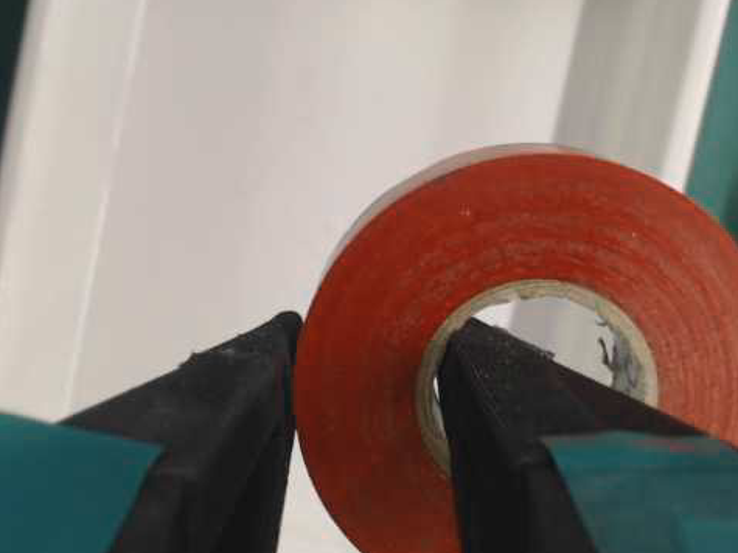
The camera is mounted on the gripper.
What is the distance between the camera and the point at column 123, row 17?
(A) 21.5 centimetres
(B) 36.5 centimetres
B

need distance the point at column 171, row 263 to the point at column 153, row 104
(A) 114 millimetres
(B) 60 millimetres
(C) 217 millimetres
B

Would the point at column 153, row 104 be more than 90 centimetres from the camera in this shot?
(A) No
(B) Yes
A

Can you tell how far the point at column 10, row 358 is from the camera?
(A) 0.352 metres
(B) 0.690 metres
A

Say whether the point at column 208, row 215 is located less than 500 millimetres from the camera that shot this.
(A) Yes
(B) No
A

